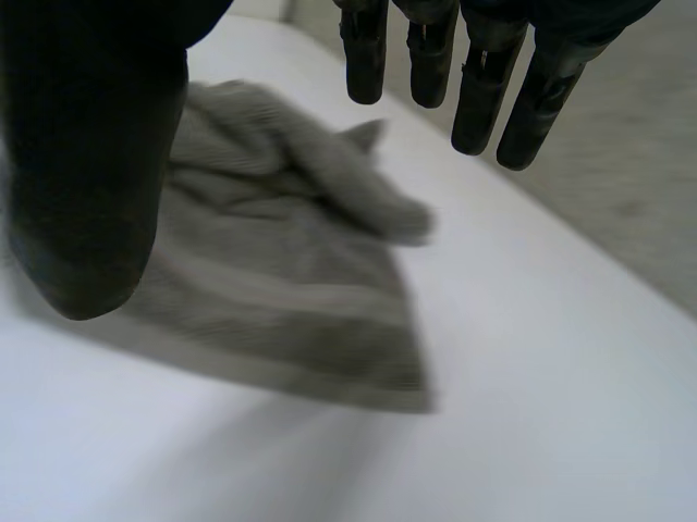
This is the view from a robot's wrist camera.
Operator: What's the depth to the spot at (x=545, y=349)? Use centimetres.
Robot: 44.4 centimeters.
Operator: What's the depth to the spot at (x=582, y=325)? Use centimetres.
Robot: 49.6 centimeters.
Operator: What's the camera's distance to the spot at (x=609, y=384)? Use centimetres.
Robot: 43.9 centimeters.
Operator: Depth to the spot at (x=500, y=166), please. Use centimetres.
Robot: 71.1 centimeters.
Operator: The spot at (x=260, y=17) and the spot at (x=548, y=223): which of them is farther from the lens?
Robot: The spot at (x=260, y=17).
Operator: More than 100 centimeters between the camera and the spot at (x=462, y=222)? True or false?
Robot: False.
